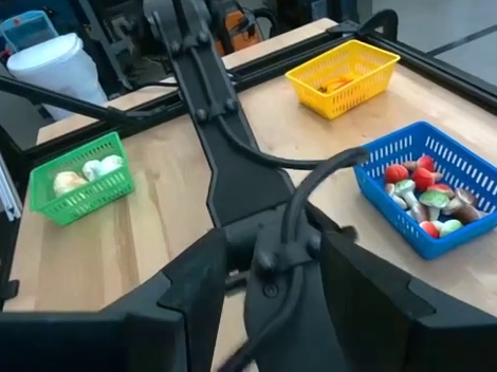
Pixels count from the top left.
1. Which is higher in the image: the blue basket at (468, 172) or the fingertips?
The blue basket at (468, 172)
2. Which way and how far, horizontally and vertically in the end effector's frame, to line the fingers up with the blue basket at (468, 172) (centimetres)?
Right by 23.9 centimeters, down by 6.6 centimeters
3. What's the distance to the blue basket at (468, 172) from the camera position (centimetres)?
About 37.8 centimeters
